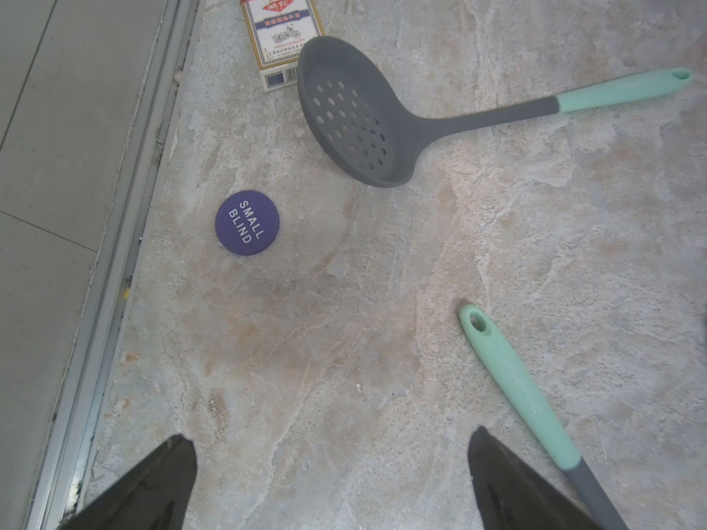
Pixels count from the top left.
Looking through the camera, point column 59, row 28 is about 21.7 centimeters away.
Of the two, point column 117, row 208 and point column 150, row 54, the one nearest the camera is point column 117, row 208.
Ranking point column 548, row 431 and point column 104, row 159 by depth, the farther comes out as point column 104, row 159.
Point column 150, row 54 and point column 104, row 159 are 12.4 centimeters apart.
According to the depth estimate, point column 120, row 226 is 25.7 centimeters from the camera.
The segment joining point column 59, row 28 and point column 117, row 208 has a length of 12.8 centimeters.
